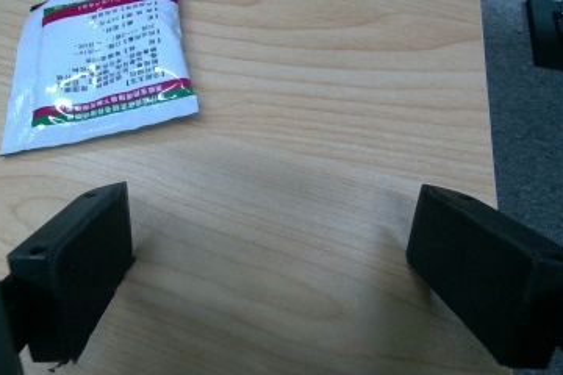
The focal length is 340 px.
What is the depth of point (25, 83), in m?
0.13
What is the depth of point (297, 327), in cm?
9.1
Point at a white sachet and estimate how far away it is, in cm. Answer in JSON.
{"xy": [103, 66], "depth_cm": 12.6}
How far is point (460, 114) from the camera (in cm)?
12.5
